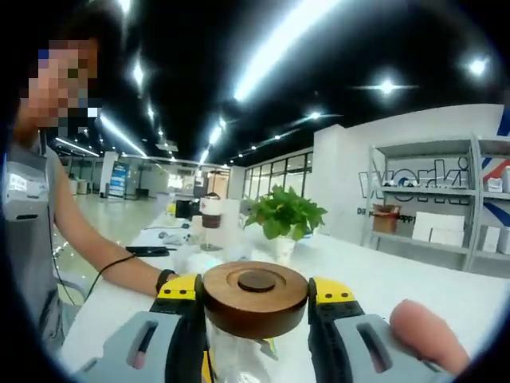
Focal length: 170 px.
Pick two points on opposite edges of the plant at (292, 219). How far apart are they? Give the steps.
True size ≈ 27.9 cm
Edge pixels: (259, 201), (312, 230)
Size in pixels = sqrt((312 - 259)^2 + (230 - 201)^2) = 60 px
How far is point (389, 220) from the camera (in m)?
1.563
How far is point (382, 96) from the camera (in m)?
1.851
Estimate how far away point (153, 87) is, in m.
2.124
